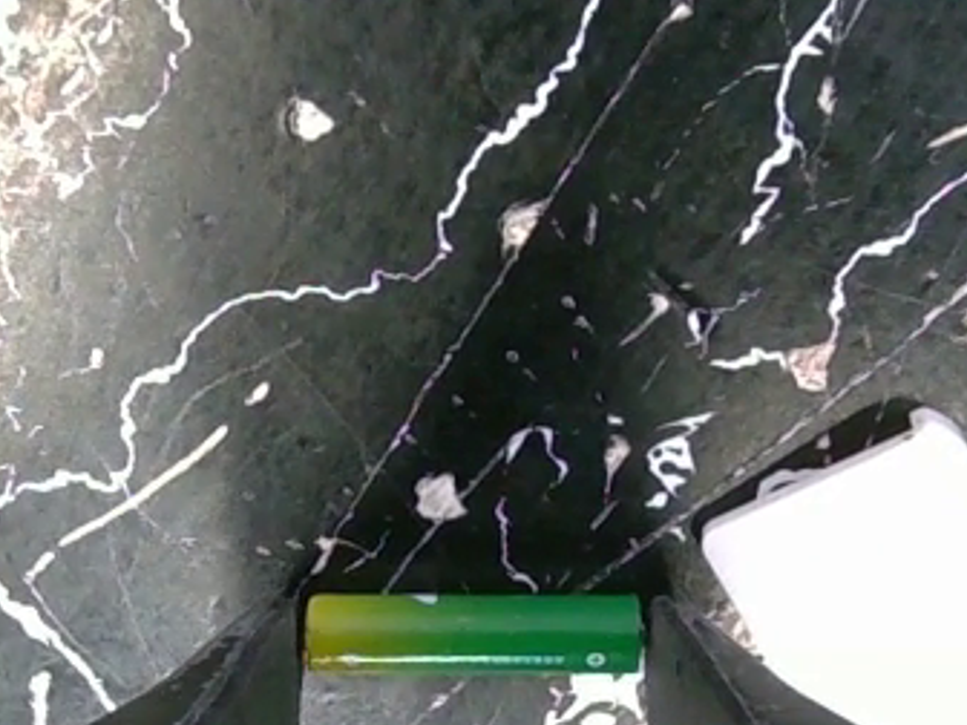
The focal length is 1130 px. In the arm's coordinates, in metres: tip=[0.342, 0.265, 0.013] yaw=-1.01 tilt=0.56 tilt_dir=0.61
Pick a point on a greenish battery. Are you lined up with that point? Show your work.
Greenish battery: pixel (473, 628)
Spot straight below the gripper: (478, 627)
Offset right in the image ~ 0.000 m
Offset up in the image ~ 0.002 m
Image right, in the arm's axes = (cos(yaw), sin(yaw)) = (cos(-1.01), sin(-1.01)) = (0.532, -0.847)
Image up, in the arm's axes = (-sin(yaw), cos(yaw)) = (0.847, 0.532)
Move = offset right * image right + offset up * image up = 0.000 * (0.532, -0.847) + 0.002 * (0.847, 0.532) = (0.002, 0.001) m
Goal = tip + move = (0.342, 0.265) + (0.002, 0.001) = (0.344, 0.266) m
Length of the move = sqrt(0.002**2 + 0.001**2) = 0.002 m
Lined up (within 0.02 m)? 0.002 < 0.02, so yes
